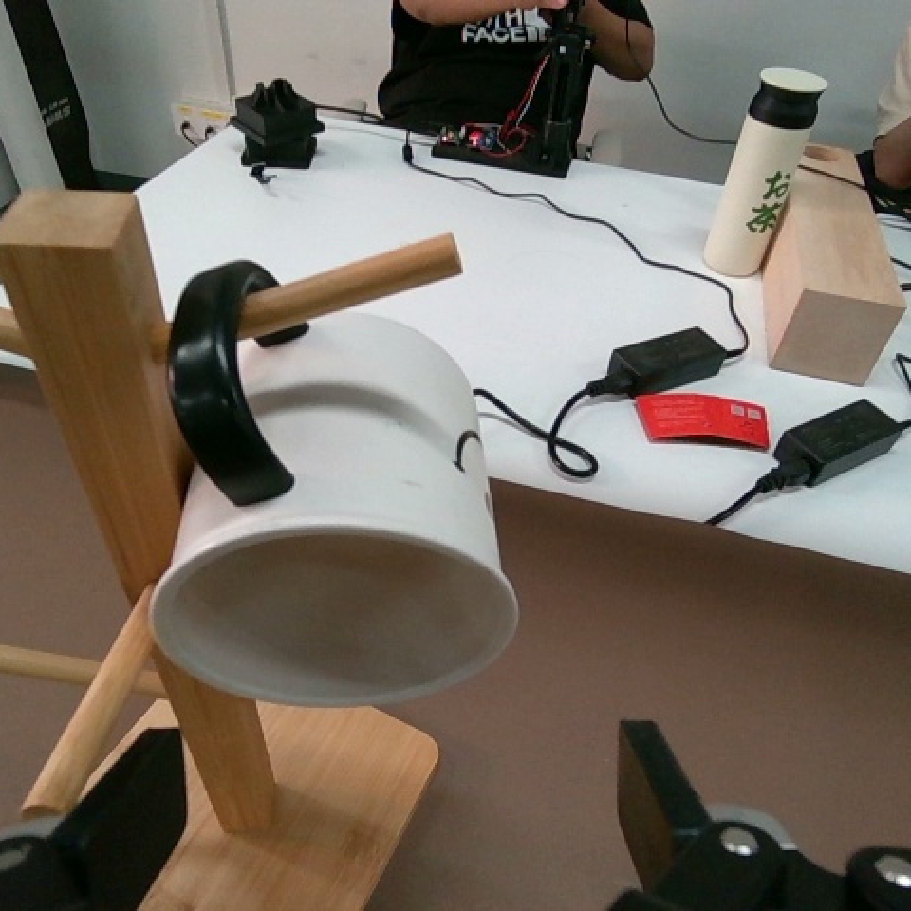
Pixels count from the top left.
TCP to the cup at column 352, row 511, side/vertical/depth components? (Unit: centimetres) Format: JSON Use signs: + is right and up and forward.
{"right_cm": -1.2, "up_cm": 5.1, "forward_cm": 0.6}
